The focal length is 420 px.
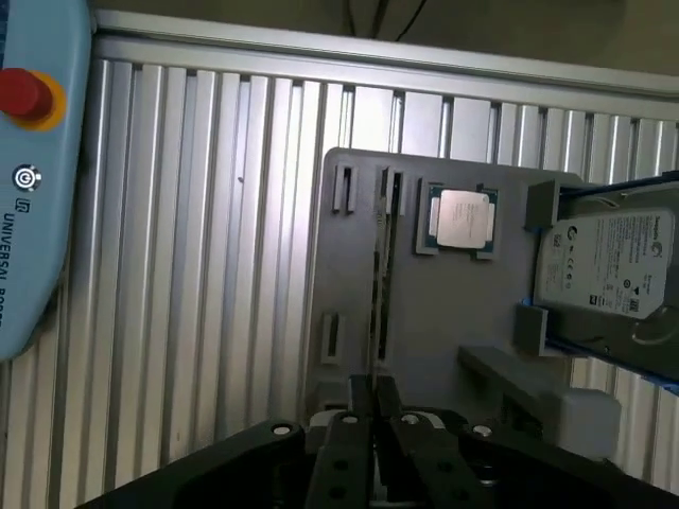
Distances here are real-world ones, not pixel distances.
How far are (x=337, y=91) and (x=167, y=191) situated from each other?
152 mm

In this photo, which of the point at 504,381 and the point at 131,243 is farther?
the point at 131,243

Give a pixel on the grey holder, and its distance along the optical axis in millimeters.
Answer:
[350, 317], 320 millimeters

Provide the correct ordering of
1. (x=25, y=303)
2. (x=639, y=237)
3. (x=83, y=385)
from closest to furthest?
1. (x=639, y=237)
2. (x=25, y=303)
3. (x=83, y=385)

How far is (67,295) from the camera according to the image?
12.31 inches

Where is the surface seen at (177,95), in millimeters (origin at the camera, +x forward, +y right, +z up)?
(314, -122, 124)

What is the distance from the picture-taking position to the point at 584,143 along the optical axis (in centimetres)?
34.4

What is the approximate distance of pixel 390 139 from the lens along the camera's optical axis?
1.079ft

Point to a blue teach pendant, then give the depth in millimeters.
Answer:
(33, 160), 267 millimeters

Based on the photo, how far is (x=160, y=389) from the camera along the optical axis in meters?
0.32

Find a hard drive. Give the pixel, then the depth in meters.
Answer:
(605, 259), 0.252 meters

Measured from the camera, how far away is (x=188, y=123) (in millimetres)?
319

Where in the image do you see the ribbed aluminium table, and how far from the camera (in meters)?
(212, 265), 0.320 meters

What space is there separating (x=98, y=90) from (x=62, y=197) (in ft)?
0.31

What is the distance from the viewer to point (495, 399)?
33.0 cm

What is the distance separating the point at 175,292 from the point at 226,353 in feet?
0.20

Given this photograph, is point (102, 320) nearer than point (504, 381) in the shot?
No

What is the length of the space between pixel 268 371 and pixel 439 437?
243mm

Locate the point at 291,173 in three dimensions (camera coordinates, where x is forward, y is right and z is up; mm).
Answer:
(324, -37, 67)

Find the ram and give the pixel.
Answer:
(379, 271)

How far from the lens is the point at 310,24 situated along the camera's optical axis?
1.14m

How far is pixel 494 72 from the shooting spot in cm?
33.2

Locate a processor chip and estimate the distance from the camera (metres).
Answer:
(464, 221), 0.311 metres
